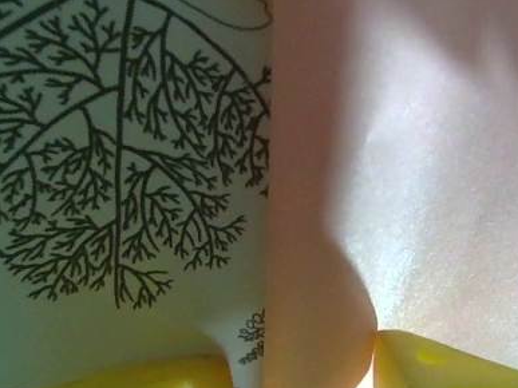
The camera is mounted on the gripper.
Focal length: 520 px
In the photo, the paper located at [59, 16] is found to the left of the gripper.
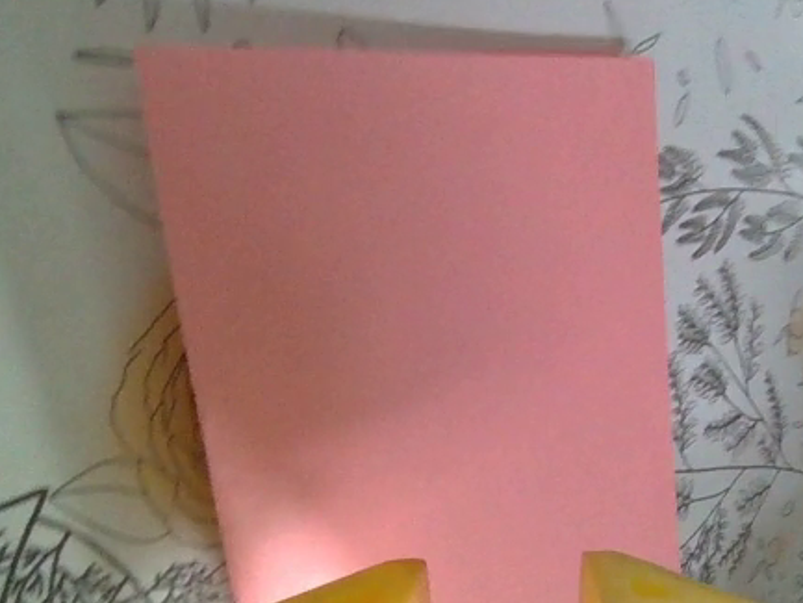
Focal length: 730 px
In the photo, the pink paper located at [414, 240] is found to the left of the gripper.
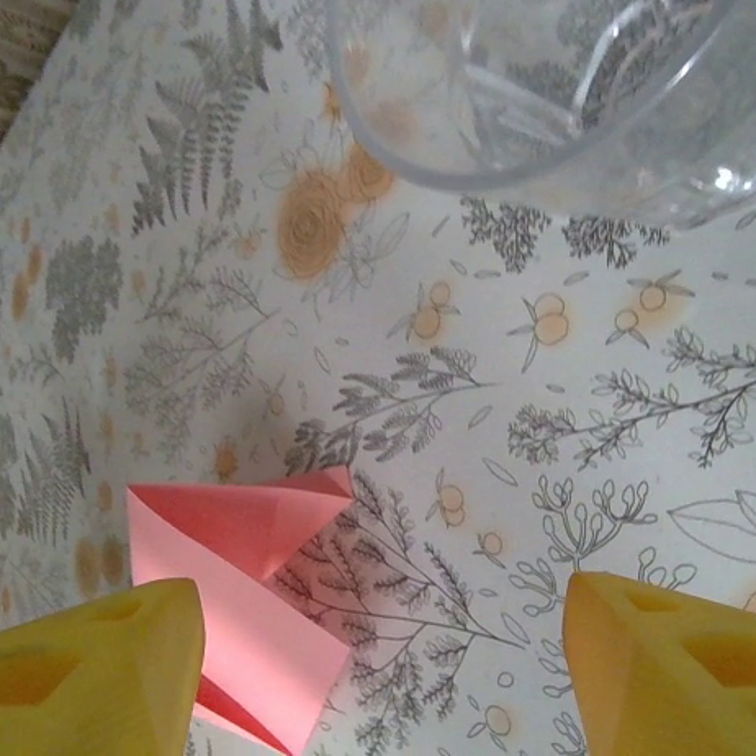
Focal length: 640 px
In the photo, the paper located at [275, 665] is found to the left of the gripper.
